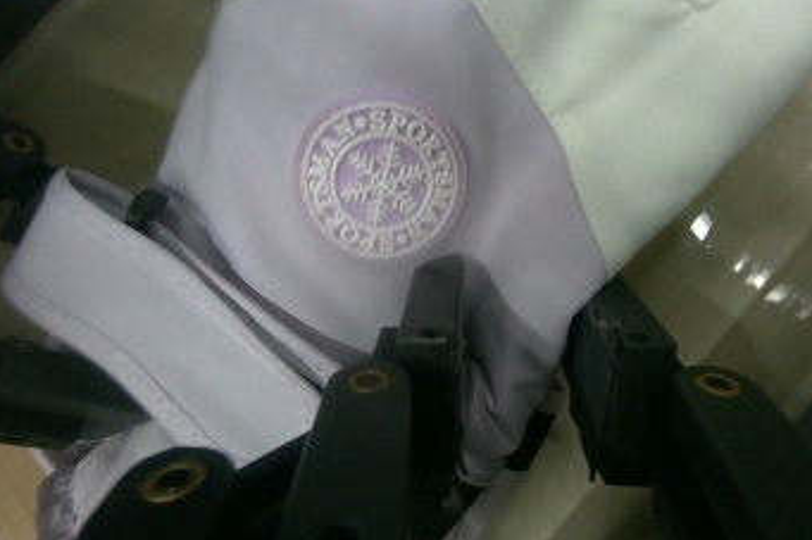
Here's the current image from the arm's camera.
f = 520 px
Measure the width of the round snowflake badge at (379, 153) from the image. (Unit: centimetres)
The round snowflake badge at (379, 153): about 2.7 cm.

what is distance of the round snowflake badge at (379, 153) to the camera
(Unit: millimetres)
The camera is 85 mm from the round snowflake badge at (379, 153).

